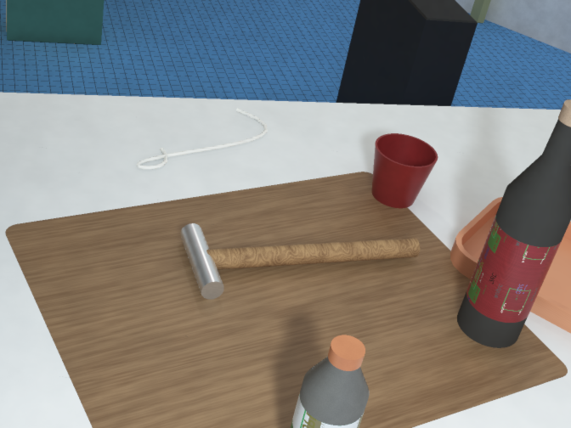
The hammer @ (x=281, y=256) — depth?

It's about 1065 millimeters away.

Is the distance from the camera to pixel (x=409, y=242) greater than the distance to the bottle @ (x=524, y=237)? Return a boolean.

true

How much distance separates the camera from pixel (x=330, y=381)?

748 millimeters or so.

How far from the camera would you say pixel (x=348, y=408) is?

751 millimeters from the camera.

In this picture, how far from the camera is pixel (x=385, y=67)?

I'd say 2503 millimeters.

